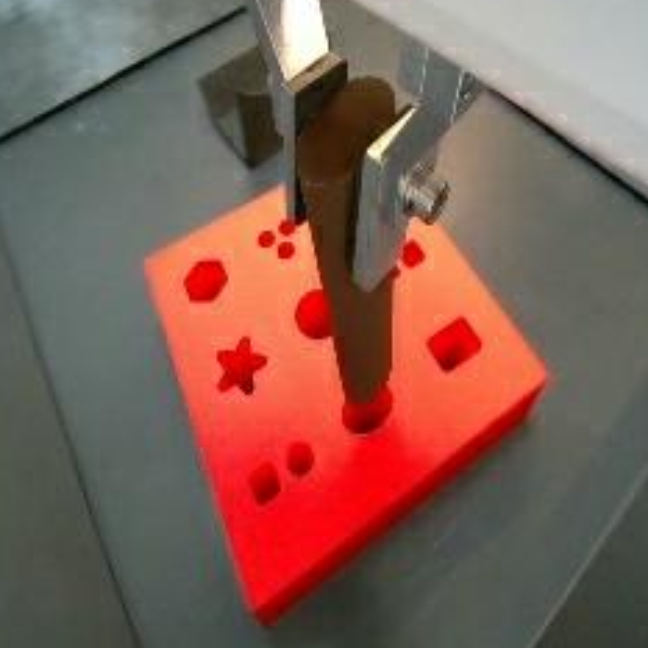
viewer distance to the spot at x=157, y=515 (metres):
0.319
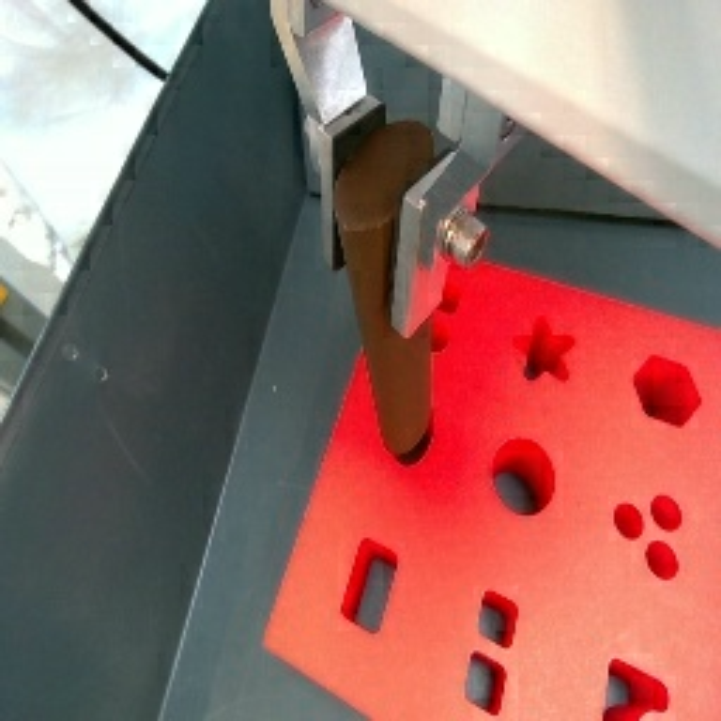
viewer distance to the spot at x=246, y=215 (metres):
0.369
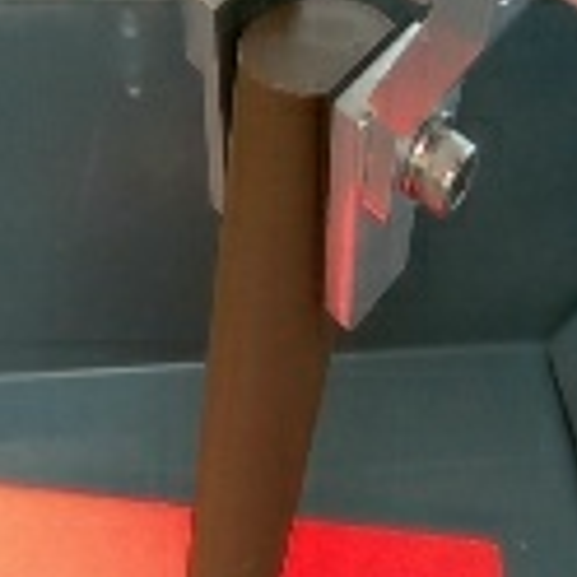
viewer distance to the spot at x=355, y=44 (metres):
0.132
